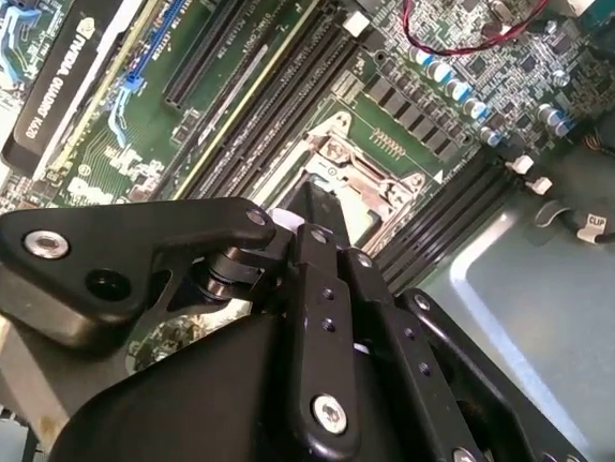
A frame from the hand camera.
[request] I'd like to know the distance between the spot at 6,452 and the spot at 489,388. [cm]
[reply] 26.9 centimetres.
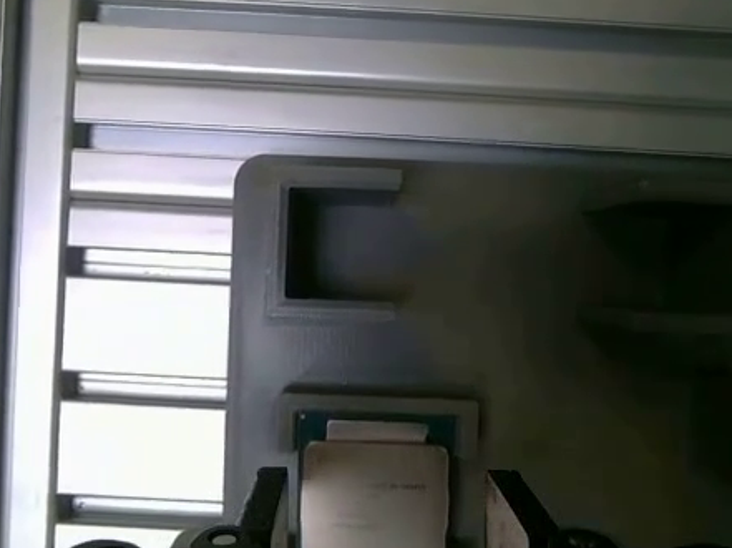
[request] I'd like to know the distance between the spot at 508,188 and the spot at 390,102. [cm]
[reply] 4.6 centimetres.
